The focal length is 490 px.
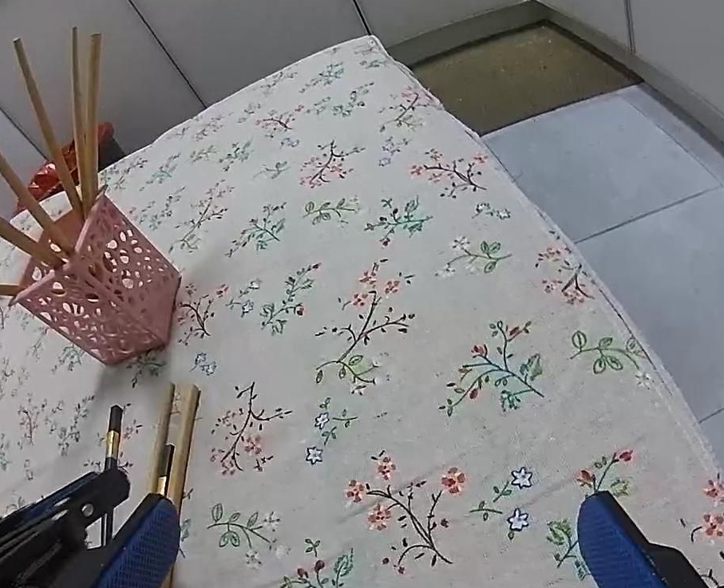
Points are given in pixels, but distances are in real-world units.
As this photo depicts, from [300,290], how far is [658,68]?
0.75m

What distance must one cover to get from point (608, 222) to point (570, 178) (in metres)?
0.11

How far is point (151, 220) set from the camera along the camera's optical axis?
43.9cm

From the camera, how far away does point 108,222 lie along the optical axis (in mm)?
295

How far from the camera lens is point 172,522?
100 mm

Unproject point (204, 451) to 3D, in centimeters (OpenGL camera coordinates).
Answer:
(-8.9, -8.6, -25.7)

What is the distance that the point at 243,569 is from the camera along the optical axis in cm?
20.4

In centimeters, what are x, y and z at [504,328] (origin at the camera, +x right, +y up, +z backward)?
(6.8, -1.5, -22.7)

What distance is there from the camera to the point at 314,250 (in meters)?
0.32

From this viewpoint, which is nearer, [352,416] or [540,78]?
[352,416]

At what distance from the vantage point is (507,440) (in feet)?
0.64

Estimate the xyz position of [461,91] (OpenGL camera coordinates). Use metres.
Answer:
(0.199, 0.425, -0.948)

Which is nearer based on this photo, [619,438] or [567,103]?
[619,438]

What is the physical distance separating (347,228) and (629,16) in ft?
2.37

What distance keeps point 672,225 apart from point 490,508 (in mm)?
579

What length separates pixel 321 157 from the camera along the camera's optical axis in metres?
0.38

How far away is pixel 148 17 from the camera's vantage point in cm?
83.6

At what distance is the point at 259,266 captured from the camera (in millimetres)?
333

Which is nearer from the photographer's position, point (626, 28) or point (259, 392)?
point (259, 392)

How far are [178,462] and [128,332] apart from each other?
0.350 ft

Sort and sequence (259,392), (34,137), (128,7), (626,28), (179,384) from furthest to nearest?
1. (34,137)
2. (128,7)
3. (626,28)
4. (179,384)
5. (259,392)

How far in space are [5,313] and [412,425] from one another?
0.52m

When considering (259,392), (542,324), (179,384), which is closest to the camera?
(542,324)
